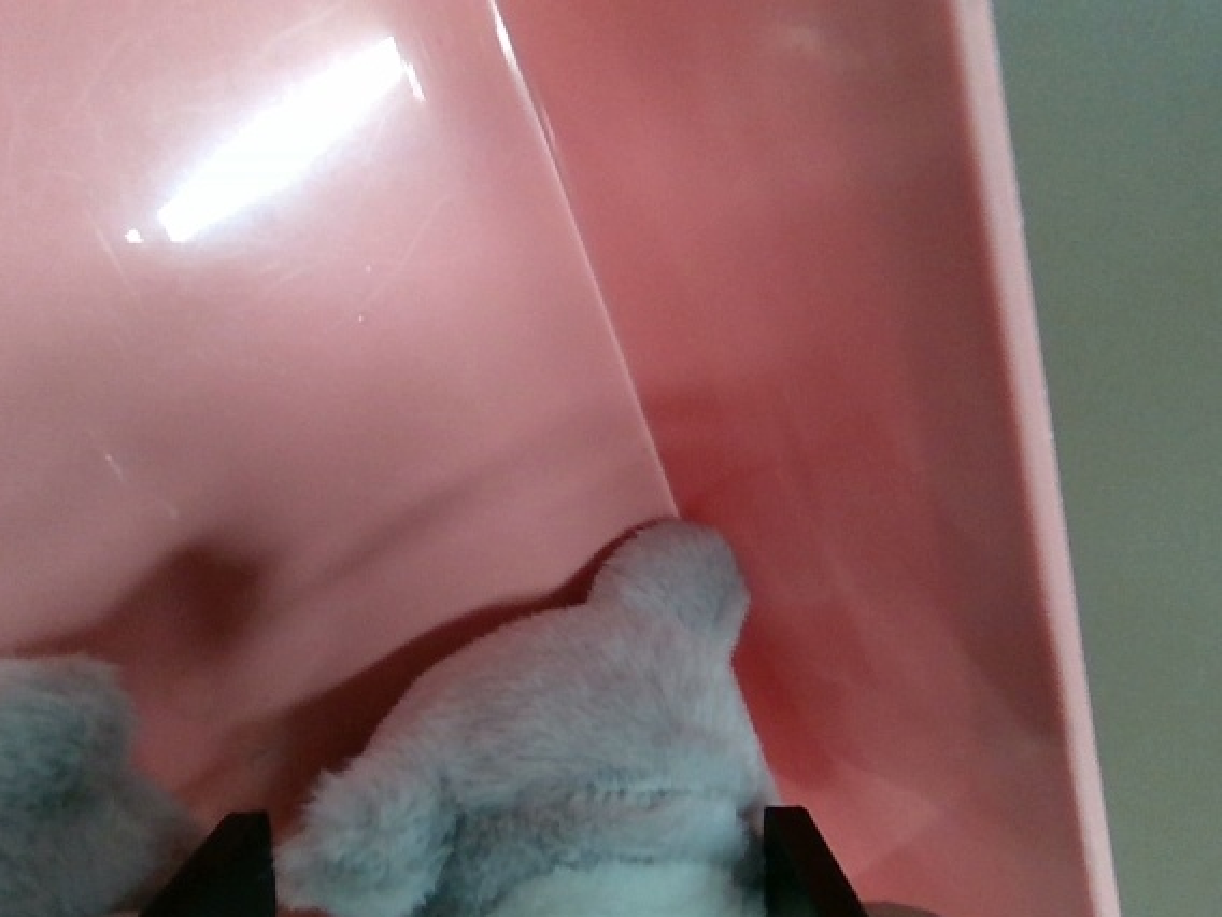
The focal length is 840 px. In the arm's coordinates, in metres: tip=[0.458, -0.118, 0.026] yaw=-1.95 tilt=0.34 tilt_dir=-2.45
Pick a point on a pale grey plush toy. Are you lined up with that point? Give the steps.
Pale grey plush toy: pixel (536, 844)
Spot straight below the gripper: (517, 823)
Error right in the picture ≈ -0.005 m (measured parallel to the ground, though from here the point appears right of the landing spot)
Error up in the picture ≈ 0.017 m (measured parallel to the ground, though from here the point appears below the landing spot)
Picture right, in the arm's axes = (cos(yaw), sin(yaw)) = (cos(-1.95), sin(-1.95)) = (-0.370, -0.929)
Picture up, in the arm's axes = (-sin(yaw), cos(yaw)) = (0.929, -0.370)
Move = error right * picture right + error up * picture up = -0.005 * (-0.370, -0.929) + 0.017 * (0.929, -0.370) = (0.018, -0.002) m
New position = tip + move = (0.458, -0.118) + (0.018, -0.002) = (0.476, -0.120) m
Length of the move = sqrt(0.018^2 + (-0.002)^2) = 0.018 m
Lined up (within 0.02 m)? 0.018 < 0.02, so yes
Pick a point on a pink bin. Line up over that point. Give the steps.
Pink bin: pixel (250, 425)
Spot straight below the gripper: (517, 823)
Error right in the picture ≈ -0.042 m
Error up in the picture ≈ 0.077 m
Picture right, in the arm's axes = (cos(yaw), sin(yaw)) = (cos(-1.95), sin(-1.95)) = (-0.370, -0.929)
Picture up, in the arm's axes = (-sin(yaw), cos(yaw)) = (0.929, -0.370)
Move = error right * picture right + error up * picture up = -0.042 * (-0.370, -0.929) + 0.077 * (0.929, -0.370) = (0.087, 0.011) m
New position = tip + move = (0.458, -0.118) + (0.087, 0.011) = (0.545, -0.107) m
Length of the move = sqrt(0.087^2 + 0.011^2) = 0.088 m
Lined up to begin with (within 0.02 m)? 0.088 >= 0.02, so no
